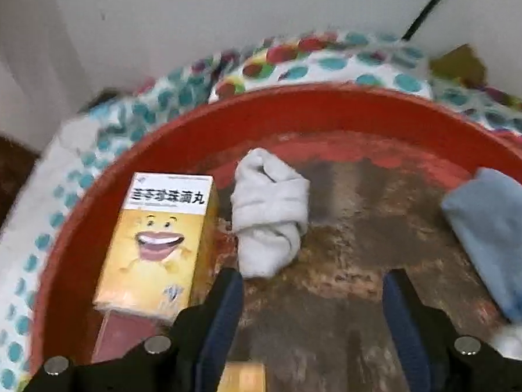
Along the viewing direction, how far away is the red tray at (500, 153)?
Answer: 22.3 centimeters.
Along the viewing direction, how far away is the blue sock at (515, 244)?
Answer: 17.6 centimeters.
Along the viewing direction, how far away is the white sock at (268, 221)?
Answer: 17.9 centimeters.
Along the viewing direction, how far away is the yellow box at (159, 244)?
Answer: 16.8 centimeters.
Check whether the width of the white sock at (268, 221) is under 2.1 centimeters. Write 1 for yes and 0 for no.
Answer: 0
